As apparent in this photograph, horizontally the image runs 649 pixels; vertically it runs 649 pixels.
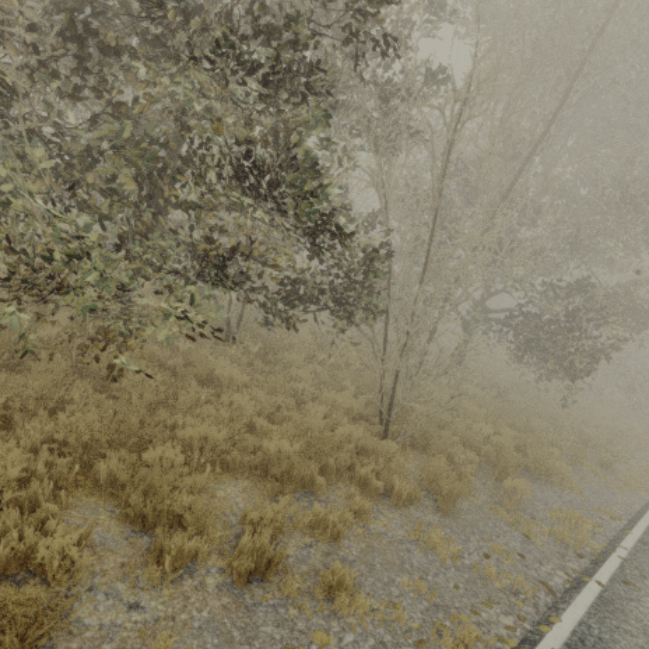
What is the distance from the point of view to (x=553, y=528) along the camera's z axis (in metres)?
7.56

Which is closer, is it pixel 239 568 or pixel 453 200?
pixel 239 568

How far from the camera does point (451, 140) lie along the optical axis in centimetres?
813

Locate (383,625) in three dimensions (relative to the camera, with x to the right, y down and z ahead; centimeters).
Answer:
(59, 299, 413)

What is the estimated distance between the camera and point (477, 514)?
7.15 meters

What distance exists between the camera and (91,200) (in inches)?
267

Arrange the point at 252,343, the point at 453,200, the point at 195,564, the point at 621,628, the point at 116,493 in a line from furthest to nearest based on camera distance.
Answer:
the point at 453,200, the point at 252,343, the point at 621,628, the point at 116,493, the point at 195,564

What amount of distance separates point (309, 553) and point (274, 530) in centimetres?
47

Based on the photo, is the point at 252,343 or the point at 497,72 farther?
the point at 252,343

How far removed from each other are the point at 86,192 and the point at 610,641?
8908mm

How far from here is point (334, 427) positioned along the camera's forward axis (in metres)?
8.67

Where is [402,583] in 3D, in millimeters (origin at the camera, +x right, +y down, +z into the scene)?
(895, 2984, 4818)

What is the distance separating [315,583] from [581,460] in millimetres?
11849

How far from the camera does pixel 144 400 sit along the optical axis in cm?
617

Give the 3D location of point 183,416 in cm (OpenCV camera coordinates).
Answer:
(-215, 146, 699)

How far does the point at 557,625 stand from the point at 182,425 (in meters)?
5.46

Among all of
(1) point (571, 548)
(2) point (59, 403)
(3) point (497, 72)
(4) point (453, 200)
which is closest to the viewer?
(2) point (59, 403)

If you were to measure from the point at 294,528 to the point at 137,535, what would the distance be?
68.6 inches

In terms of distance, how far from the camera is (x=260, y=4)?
4.94 meters

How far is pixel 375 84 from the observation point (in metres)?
8.54

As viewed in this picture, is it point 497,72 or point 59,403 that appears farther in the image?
point 497,72

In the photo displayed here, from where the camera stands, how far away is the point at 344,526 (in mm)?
5076

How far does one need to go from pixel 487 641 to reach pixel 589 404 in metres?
25.0
